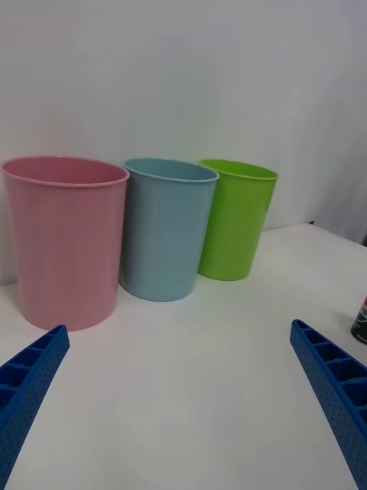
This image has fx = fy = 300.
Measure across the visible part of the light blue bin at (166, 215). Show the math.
Actual size ≈ 26.7 cm
Opposite edges: (166, 300), (171, 160)
Apparent size = sqrt((171 - 166)^2 + (300 - 160)^2) = 140 px
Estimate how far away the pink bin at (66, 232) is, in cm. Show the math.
Actual size ≈ 14.0 cm
Opposite edges: (13, 241), (120, 245)
Apparent size = sqrt((120 - 13)^2 + (245 - 241)^2) = 107 px
Distance = focal length * actual size / apparent size = 300 * 14.0 / 107 = 39.3 cm
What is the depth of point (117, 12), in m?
0.453
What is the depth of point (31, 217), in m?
0.365
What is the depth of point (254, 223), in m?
0.589
